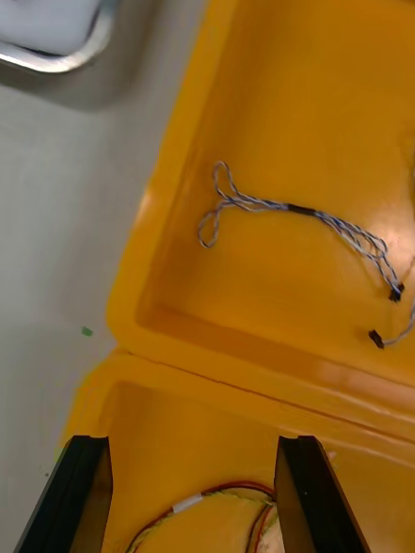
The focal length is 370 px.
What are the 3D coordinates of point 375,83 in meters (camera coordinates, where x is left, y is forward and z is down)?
(-0.122, 0.268, -0.141)

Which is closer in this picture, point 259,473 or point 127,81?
point 127,81

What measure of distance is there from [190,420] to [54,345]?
0.113 m

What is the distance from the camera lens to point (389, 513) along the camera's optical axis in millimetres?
289

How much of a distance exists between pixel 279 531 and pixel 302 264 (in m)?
0.202

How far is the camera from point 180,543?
0.278 m

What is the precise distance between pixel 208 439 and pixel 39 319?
15.2 centimetres

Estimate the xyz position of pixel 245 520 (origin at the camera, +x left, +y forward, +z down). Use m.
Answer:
(-0.028, 0.281, 0.183)

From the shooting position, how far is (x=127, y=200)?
0.263 meters

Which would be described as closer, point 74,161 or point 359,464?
point 74,161

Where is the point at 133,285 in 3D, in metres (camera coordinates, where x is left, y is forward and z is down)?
(0.040, 0.201, 0.005)

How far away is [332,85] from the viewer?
0.872ft

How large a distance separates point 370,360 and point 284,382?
0.104 meters

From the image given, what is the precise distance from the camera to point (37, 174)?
25.7 centimetres

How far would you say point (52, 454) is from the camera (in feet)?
0.893

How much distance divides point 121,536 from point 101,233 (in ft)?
0.735

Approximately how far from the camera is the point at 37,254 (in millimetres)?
261

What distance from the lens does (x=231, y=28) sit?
199 mm

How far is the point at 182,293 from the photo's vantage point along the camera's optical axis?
0.268 metres

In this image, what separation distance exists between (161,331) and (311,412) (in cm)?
9.7

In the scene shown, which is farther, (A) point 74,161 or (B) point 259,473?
(B) point 259,473
